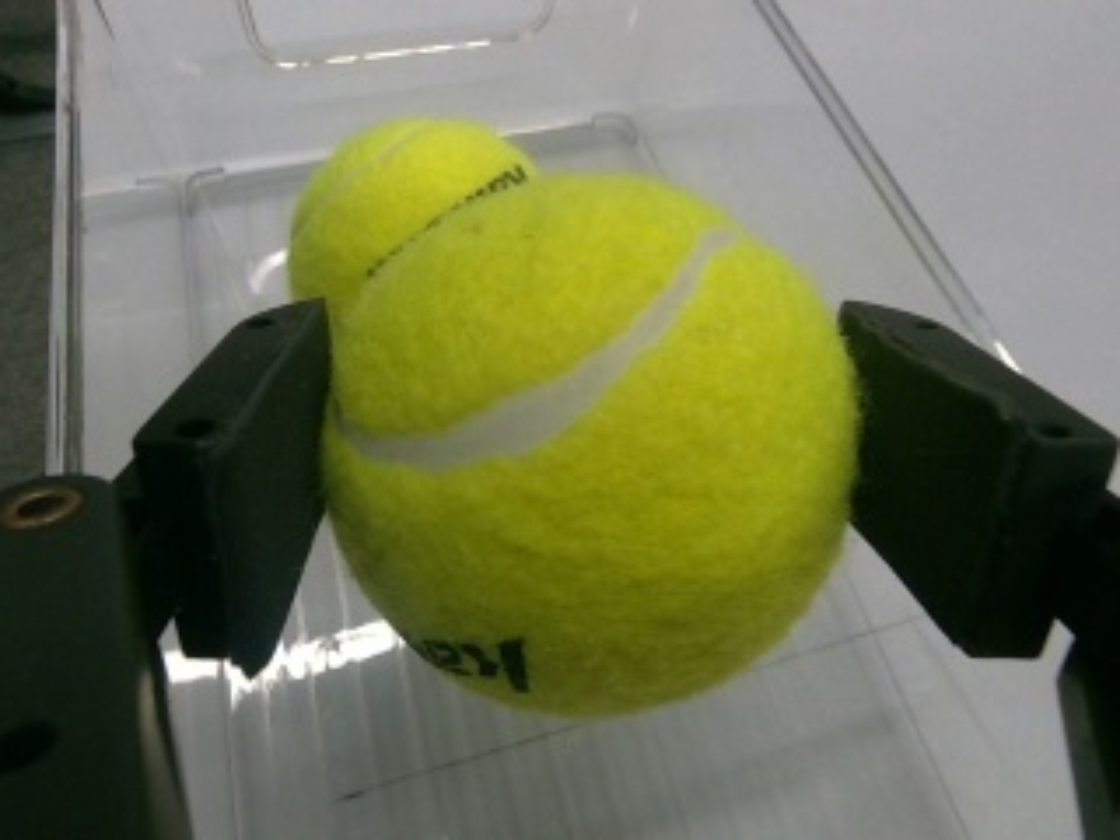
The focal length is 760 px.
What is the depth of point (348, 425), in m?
0.08
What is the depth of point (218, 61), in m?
0.22
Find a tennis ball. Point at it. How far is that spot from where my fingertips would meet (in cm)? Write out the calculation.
Where the fingertips would meet: pixel (564, 387), depth ≈ 10.8 cm
Tennis ball: pixel (589, 435), depth ≈ 6.4 cm
Ahead = object depth − fingertip depth = 6.4 − 10.8 = -4.4 cm
Right of the fingertips ≈ 0.0 cm
Down from the fingertips ≈ 0.6 cm
Straight-line distance = √(ahead² + right² + down²) = √((-4.4)² + 0.0² + 0.6²) = 4.4 cm
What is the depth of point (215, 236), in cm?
22.4
